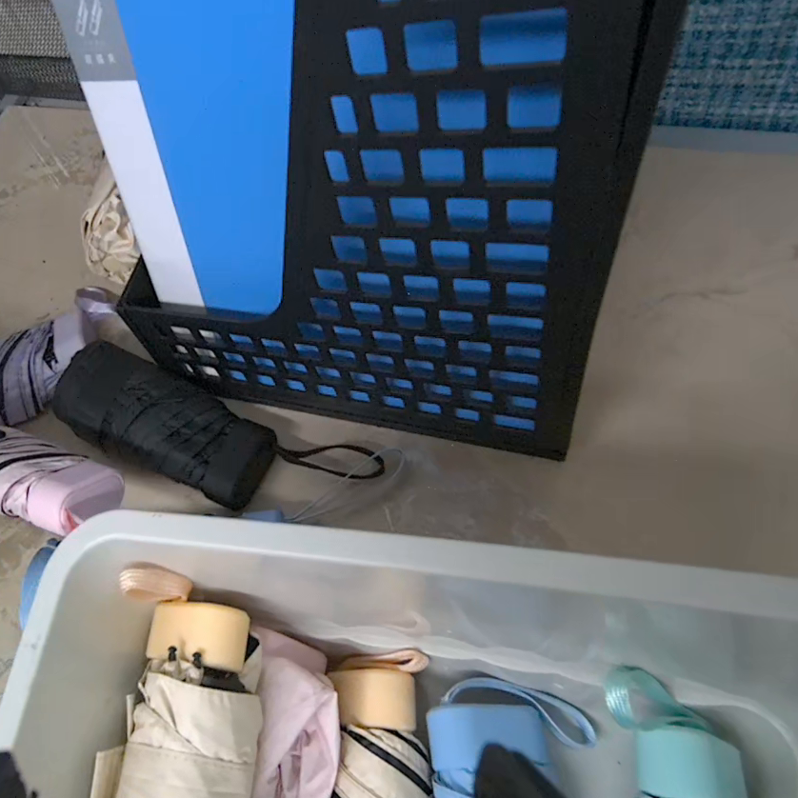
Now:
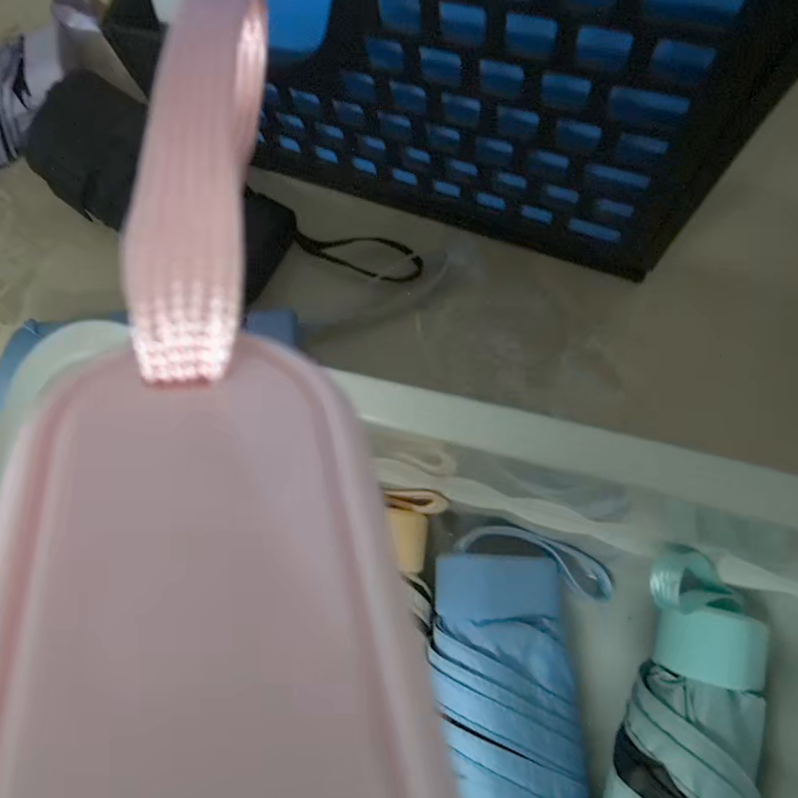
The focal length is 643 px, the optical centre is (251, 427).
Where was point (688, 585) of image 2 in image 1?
[647, 706]
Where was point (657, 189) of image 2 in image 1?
[546, 383]
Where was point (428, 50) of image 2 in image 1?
[356, 304]
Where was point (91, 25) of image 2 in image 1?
[107, 309]
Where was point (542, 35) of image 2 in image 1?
[429, 287]
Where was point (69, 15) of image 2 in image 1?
[89, 304]
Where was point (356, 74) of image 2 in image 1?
[308, 324]
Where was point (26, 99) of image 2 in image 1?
[54, 365]
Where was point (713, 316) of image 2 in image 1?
[628, 482]
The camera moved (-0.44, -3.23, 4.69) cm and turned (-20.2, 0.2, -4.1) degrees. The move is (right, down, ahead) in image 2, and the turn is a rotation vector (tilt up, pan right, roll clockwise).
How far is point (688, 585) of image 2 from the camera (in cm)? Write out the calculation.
In image 1: (647, 706)
Lens distortion: small, but non-square pixels can throw off triangulation
Estimated depth ≈ 21.9 cm
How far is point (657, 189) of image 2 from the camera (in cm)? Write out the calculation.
In image 1: (546, 383)
Lens distortion: small, but non-square pixels can throw off triangulation
Estimated depth ≈ 23.2 cm
